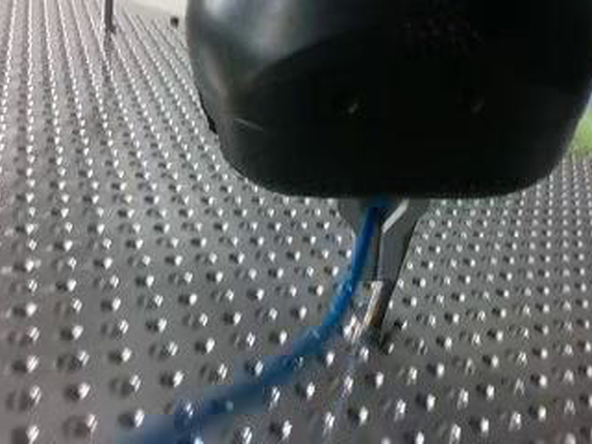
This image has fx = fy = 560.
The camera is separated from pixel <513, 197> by 40 cm.
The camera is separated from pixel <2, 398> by 17 cm.
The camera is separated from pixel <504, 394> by 21 cm.
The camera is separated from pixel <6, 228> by 25 cm.
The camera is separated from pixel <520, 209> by 38 cm.
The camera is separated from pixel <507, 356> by 23 cm.
